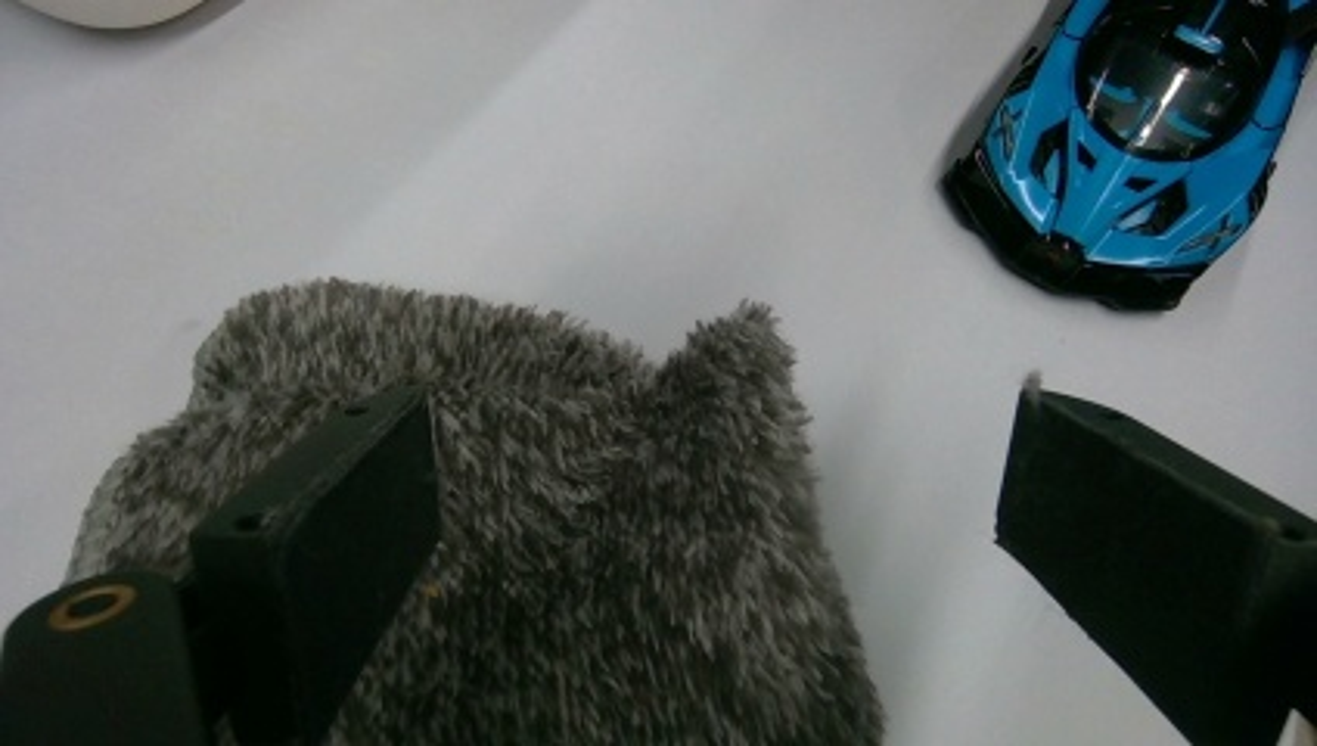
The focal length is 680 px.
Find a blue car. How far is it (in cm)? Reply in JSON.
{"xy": [1110, 178], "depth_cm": 16.7}
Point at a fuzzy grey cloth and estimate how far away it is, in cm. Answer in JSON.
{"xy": [622, 613], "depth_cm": 10.7}
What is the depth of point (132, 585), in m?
0.061
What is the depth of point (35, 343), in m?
0.159
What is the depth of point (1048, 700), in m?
0.139
